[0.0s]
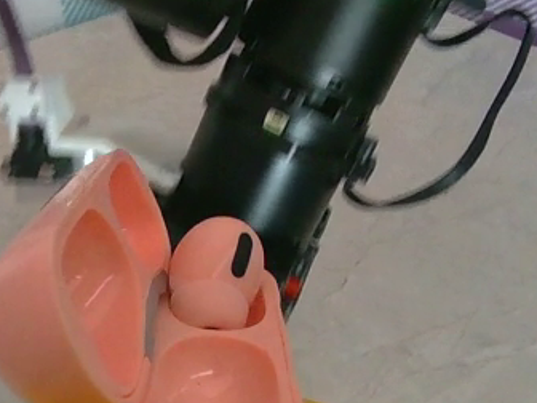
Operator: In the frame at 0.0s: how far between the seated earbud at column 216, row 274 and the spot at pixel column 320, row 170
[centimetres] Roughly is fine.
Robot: It comes to 12 centimeters.
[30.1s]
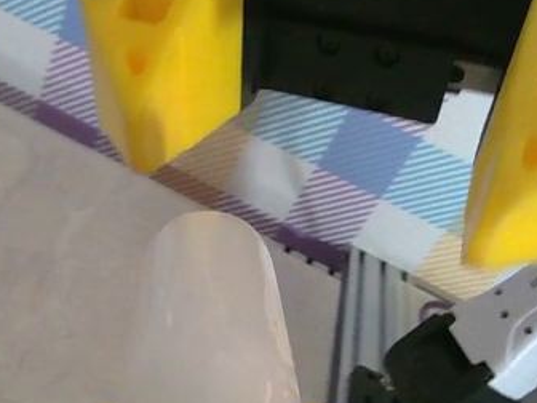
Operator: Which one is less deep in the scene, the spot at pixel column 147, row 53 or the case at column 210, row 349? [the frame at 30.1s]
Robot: The case at column 210, row 349.
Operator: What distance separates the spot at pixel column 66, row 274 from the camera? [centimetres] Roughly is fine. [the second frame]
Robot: The camera is 55 centimeters from the spot at pixel column 66, row 274.
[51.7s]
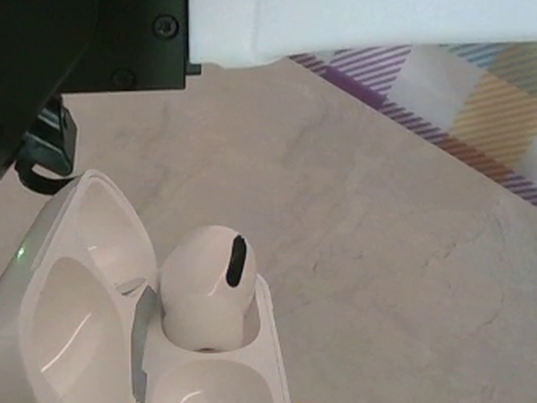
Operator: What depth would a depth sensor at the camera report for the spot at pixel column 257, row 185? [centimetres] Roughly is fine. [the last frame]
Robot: Around 56 centimeters.
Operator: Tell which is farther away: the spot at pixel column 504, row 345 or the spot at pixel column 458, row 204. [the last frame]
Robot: The more distant is the spot at pixel column 458, row 204.
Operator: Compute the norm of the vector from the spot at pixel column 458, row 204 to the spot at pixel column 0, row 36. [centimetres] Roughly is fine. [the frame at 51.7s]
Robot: My estimate is 58 centimeters.
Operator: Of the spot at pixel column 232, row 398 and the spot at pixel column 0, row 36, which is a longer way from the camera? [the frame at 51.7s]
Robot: The spot at pixel column 0, row 36 is further.
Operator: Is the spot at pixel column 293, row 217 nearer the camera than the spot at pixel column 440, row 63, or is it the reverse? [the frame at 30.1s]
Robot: The spot at pixel column 440, row 63 is the nearer one.
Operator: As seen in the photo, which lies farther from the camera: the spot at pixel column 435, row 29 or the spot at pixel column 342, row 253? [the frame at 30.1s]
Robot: My answer is the spot at pixel column 342, row 253.
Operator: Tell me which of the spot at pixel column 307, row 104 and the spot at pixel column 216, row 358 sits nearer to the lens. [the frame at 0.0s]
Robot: The spot at pixel column 216, row 358 is closer to the camera.
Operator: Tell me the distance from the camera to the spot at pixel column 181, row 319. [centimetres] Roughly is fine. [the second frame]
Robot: It's 7 centimeters away.
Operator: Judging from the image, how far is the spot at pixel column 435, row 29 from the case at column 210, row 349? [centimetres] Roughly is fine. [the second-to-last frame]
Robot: Around 12 centimeters.
